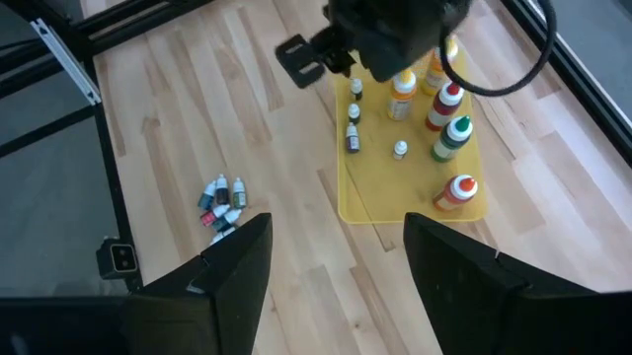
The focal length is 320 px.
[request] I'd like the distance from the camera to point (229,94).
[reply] Looking through the camera, point (229,94) is about 56.7 centimetres away.
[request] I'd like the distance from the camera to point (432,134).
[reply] Looking through the camera, point (432,134) is about 49.6 centimetres away.
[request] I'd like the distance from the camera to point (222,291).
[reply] Looking through the camera, point (222,291) is about 6.0 centimetres away.
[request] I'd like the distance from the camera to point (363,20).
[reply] Looking through the camera, point (363,20) is about 28.8 centimetres away.
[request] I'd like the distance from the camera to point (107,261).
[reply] Looking through the camera, point (107,261) is about 45.8 centimetres away.
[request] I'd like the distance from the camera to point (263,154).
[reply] Looking through the camera, point (263,154) is about 52.7 centimetres away.
